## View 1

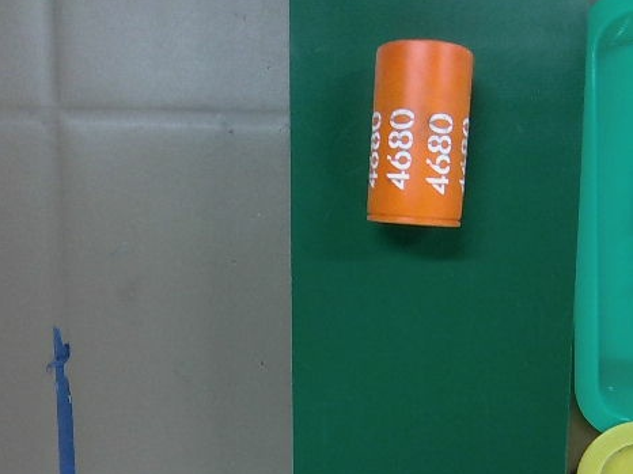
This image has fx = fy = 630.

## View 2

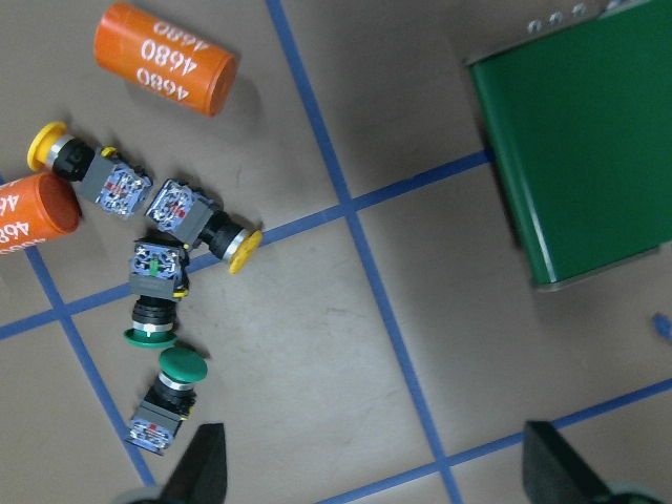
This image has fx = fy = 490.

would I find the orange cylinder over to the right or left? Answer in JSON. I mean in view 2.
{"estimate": "left"}
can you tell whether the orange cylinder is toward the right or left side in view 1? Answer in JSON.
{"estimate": "right"}
